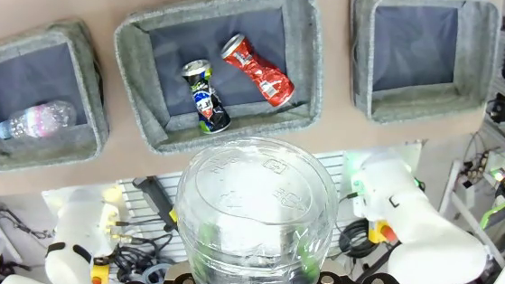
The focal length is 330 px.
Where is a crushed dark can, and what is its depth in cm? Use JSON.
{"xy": [197, 71], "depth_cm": 47.4}
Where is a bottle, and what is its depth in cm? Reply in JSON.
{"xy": [42, 120], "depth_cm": 49.3}
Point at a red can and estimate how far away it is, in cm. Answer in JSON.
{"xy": [277, 89], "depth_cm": 50.4}
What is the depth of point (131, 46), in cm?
46.7
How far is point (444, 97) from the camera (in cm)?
56.1
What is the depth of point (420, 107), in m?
0.54
